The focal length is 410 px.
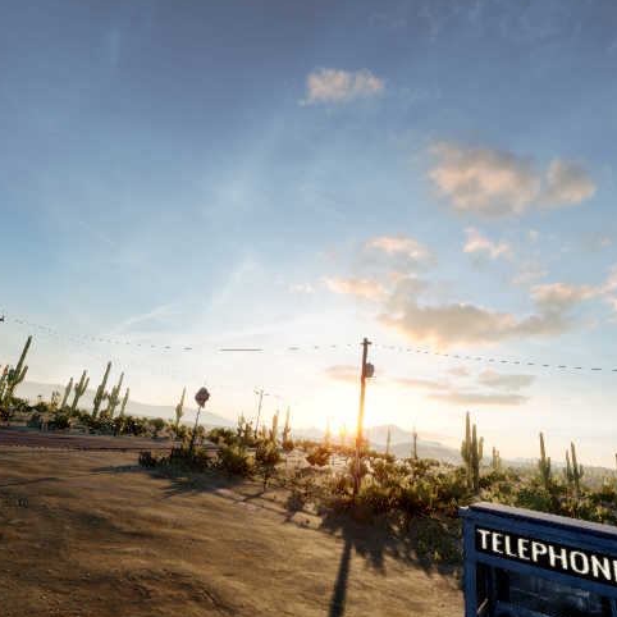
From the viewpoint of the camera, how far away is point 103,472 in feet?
58.9

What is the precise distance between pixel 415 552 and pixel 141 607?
10490mm

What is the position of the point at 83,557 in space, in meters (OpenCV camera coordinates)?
(-4.69, 5.12, 8.52)

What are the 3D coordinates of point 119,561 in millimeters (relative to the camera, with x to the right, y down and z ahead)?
(-3982, 5230, 8657)

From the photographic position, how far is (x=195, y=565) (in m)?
9.37

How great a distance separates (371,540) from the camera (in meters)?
15.2

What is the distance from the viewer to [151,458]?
22.3m

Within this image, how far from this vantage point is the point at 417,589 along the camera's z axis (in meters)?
10.9

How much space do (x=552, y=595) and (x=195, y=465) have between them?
2331cm

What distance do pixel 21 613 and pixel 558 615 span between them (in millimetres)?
6906

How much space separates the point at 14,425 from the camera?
32.6m

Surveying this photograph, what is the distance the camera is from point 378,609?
9055 millimetres

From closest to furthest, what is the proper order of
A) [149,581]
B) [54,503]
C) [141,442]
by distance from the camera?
[149,581] → [54,503] → [141,442]

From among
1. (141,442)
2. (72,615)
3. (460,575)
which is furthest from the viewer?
(141,442)

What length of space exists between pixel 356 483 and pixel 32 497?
1388cm

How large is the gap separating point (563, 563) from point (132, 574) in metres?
8.11

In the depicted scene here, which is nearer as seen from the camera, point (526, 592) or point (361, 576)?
point (526, 592)

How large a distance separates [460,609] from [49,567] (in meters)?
8.69

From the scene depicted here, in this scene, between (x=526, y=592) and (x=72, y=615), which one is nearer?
(x=526, y=592)

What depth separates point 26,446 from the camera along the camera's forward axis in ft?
68.8

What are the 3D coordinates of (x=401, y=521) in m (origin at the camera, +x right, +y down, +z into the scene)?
(3.52, 8.42, 17.50)

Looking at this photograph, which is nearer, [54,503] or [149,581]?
[149,581]

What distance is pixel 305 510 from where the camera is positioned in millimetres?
18731
